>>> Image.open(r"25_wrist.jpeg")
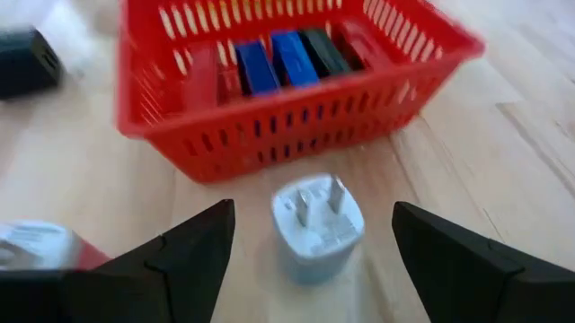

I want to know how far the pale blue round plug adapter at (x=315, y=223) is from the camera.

About 4.0 inches

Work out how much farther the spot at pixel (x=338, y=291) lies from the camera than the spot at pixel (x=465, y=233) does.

About 1.8 inches

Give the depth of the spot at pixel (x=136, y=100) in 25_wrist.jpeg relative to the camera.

About 4.6 inches

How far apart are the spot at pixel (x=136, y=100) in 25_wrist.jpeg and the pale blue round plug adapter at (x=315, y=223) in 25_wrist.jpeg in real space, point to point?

About 3.3 inches

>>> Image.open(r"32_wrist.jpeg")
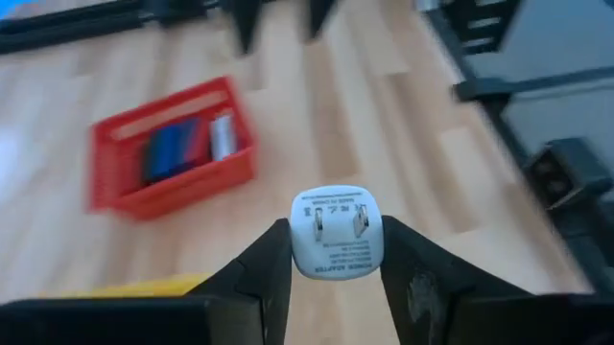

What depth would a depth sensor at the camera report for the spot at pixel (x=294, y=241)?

About 3.8 inches

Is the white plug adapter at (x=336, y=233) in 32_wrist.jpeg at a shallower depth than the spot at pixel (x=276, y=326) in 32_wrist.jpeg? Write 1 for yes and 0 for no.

0

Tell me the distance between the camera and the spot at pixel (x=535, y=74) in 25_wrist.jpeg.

About 8.1 inches

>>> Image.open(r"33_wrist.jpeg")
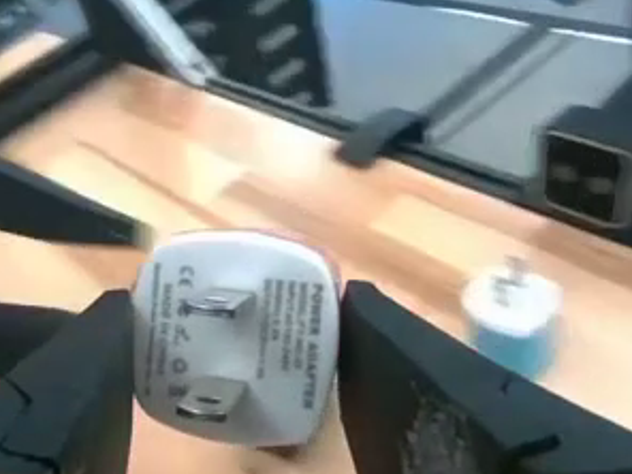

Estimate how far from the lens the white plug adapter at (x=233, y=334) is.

About 3.8 inches

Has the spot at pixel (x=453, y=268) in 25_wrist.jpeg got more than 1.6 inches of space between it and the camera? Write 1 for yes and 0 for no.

1

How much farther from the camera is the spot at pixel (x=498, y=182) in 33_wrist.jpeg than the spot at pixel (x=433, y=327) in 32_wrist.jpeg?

13.4 inches

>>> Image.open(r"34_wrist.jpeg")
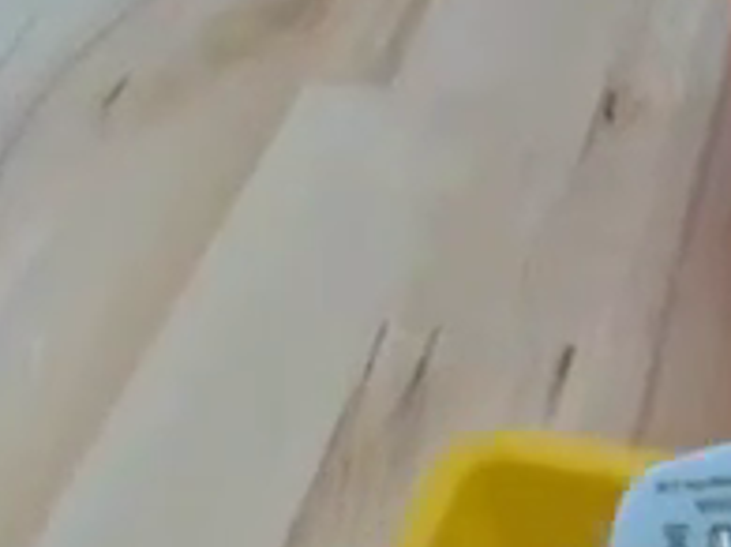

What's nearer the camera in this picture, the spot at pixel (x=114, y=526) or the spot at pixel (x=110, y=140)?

The spot at pixel (x=114, y=526)

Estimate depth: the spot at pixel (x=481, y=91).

About 11.3 inches

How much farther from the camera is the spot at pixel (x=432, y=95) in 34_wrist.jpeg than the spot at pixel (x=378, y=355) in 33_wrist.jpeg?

7.9 inches

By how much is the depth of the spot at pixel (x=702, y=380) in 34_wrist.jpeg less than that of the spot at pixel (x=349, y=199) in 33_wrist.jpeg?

8.2 inches

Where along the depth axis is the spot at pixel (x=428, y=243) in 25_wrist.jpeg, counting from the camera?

About 3.3 inches

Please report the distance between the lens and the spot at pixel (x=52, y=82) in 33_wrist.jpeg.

About 23.1 inches

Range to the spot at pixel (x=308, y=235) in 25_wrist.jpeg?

About 3.9 inches

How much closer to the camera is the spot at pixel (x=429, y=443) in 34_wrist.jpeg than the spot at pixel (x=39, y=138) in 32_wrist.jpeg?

7.1 inches

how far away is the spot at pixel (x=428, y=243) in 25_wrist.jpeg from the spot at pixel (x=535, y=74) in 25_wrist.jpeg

About 8.0 inches

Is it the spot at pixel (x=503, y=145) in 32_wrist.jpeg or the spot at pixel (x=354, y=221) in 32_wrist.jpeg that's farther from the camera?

The spot at pixel (x=503, y=145) in 32_wrist.jpeg

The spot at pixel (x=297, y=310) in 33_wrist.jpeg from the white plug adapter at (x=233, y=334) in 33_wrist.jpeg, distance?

About 0.4 inches

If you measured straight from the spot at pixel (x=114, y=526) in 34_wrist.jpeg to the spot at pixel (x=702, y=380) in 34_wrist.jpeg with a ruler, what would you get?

About 4.1 inches

